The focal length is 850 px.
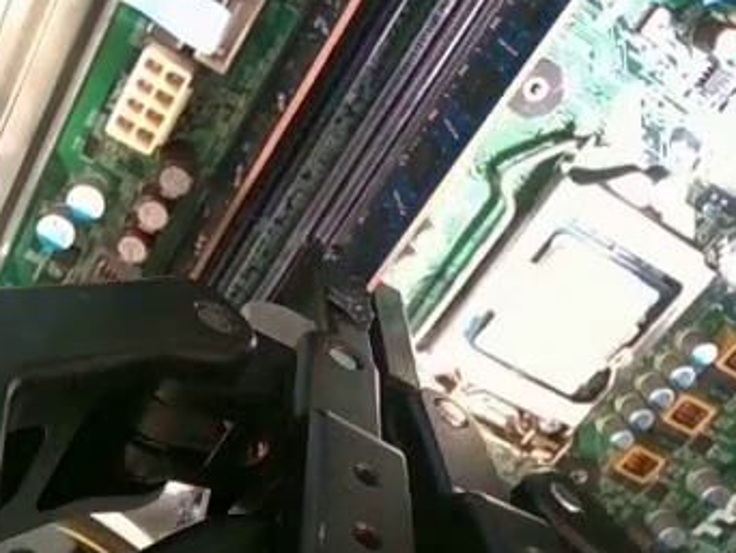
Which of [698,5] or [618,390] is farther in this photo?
[618,390]

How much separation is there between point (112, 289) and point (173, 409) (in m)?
0.02

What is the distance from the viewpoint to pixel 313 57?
6.53 inches

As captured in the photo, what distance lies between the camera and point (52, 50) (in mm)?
181

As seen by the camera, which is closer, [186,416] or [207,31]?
[186,416]

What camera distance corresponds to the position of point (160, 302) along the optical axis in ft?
0.35

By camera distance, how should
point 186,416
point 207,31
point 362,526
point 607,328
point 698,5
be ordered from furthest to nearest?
1. point 607,328
2. point 698,5
3. point 207,31
4. point 186,416
5. point 362,526

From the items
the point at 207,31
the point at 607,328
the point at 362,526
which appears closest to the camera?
the point at 362,526

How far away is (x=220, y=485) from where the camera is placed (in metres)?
0.11

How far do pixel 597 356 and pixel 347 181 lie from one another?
0.248 feet

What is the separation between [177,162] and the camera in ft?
0.56

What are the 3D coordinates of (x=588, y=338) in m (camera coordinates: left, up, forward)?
(-0.052, -0.015, 0.205)

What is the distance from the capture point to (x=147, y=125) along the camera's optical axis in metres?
0.17

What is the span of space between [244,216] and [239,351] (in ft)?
0.24

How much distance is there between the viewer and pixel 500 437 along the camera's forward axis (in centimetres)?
21.8

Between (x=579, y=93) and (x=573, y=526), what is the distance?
10.2 cm

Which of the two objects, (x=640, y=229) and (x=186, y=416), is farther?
(x=640, y=229)

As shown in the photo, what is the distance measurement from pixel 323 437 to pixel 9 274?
4.85 inches

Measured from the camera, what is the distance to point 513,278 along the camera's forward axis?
19.7cm

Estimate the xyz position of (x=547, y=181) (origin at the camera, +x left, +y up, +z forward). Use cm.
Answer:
(-3.9, 2.0, 19.0)

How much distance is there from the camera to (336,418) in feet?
0.33

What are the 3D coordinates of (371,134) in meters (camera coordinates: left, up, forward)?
(0.000, 0.029, 0.177)

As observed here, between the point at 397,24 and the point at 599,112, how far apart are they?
0.05m
